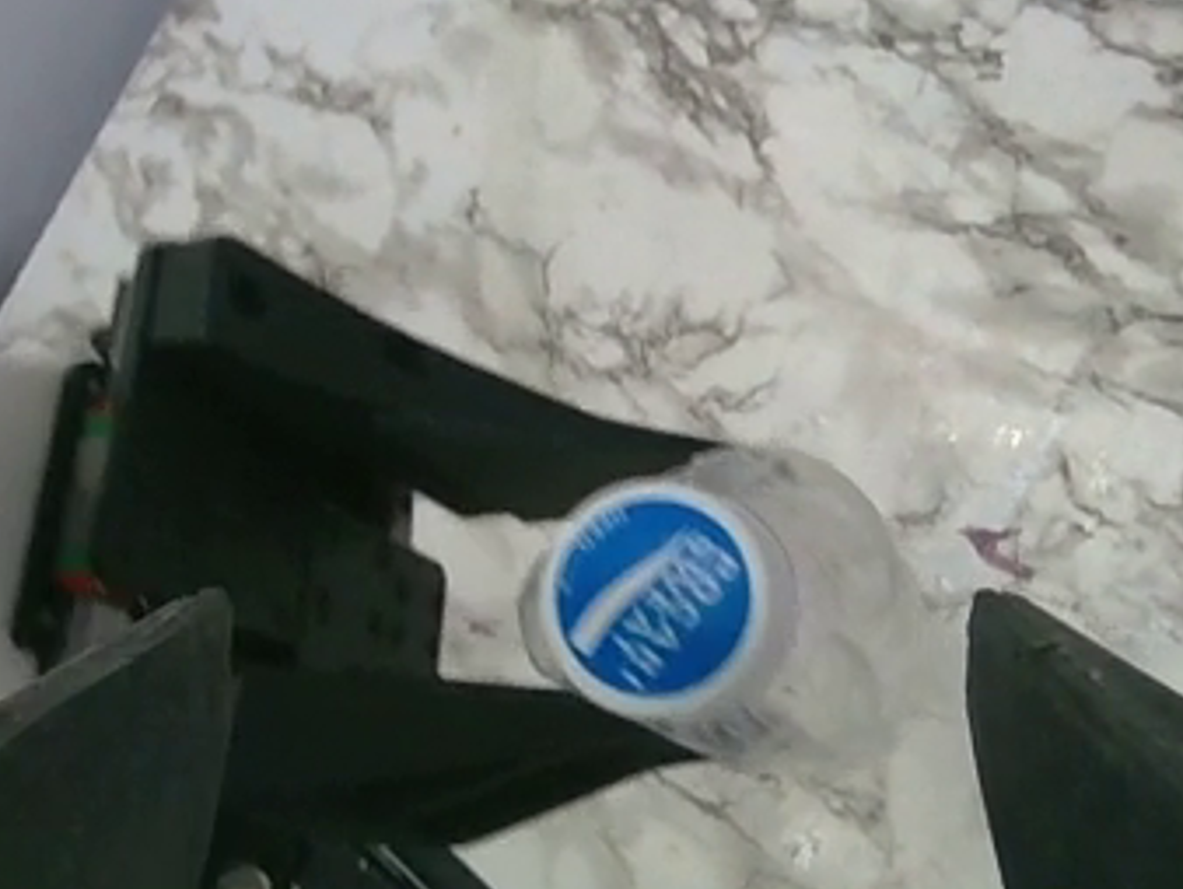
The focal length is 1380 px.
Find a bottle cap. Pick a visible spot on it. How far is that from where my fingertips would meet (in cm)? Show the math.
Where the fingertips would meet: at (593, 627), depth ≈ 14.9 cm
Bottle cap: at (656, 621), depth ≈ 16.5 cm
Ahead = object depth - fingertip depth = 16.5 - 14.9 = 1.6 cm
Right of the fingertips ≈ 0.7 cm
Down from the fingertips ≈ 0.1 cm
Distance = sqrt(ahead^2 + right^2 + down^2) = sqrt(1.6^2 + 0.7^2 + 0.1^2) = 1.7 cm
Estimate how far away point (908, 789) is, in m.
0.450
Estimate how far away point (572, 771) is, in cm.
26.4
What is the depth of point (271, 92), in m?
0.665
